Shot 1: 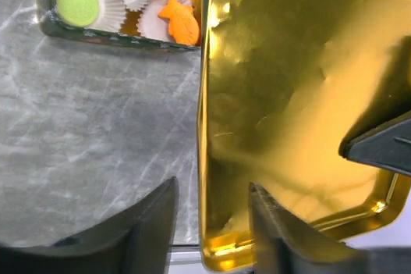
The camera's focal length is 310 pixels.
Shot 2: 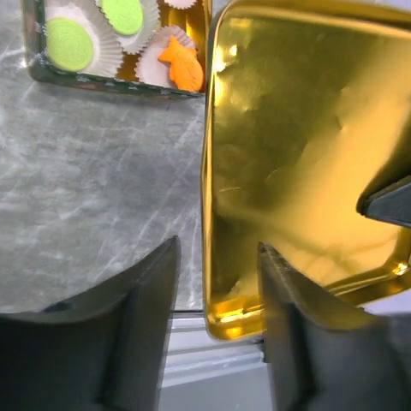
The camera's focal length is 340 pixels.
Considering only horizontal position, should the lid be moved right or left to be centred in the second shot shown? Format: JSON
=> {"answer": "left"}
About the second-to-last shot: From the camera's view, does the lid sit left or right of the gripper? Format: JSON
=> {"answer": "right"}
